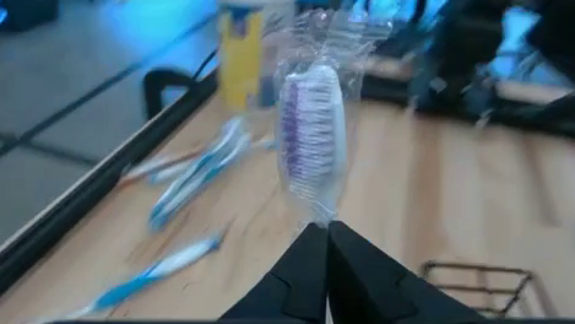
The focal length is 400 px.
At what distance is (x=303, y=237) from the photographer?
0.305 feet

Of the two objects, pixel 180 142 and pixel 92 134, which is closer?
pixel 180 142

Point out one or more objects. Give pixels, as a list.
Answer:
- wrapped toothbrush (312, 145)

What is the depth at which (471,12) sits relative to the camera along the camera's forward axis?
20.69 inches

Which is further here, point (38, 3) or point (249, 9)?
point (38, 3)

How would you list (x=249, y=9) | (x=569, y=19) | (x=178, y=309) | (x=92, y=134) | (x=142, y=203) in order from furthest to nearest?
(x=92, y=134) → (x=249, y=9) → (x=142, y=203) → (x=178, y=309) → (x=569, y=19)

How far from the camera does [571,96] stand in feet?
1.846

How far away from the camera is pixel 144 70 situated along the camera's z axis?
2.652 meters

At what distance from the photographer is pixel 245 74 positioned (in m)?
0.542

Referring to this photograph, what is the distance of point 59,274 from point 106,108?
2100 millimetres

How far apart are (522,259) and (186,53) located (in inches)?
111.88

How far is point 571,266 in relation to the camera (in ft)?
1.269

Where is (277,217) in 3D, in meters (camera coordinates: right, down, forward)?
(-0.010, 0.060, 0.423)

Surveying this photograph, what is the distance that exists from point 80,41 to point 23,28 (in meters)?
0.487

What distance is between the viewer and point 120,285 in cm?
33.8

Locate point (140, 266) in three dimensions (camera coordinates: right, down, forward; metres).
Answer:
(-0.135, 0.096, 0.362)

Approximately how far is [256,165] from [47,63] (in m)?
2.767

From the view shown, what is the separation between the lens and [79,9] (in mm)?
3553
